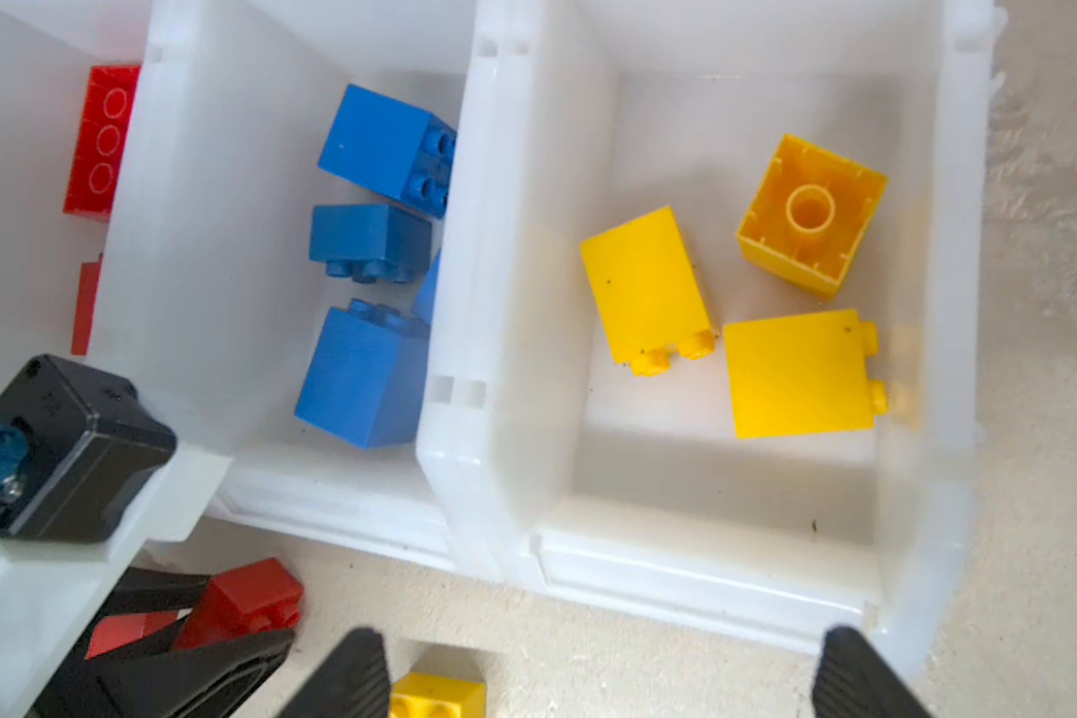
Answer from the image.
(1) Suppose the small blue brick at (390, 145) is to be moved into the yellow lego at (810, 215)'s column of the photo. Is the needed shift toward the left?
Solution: No
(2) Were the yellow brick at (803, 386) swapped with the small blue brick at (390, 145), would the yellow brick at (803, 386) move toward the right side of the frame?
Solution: No
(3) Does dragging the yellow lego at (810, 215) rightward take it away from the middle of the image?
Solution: Yes
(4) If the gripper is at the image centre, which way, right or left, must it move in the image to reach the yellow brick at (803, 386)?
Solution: Right
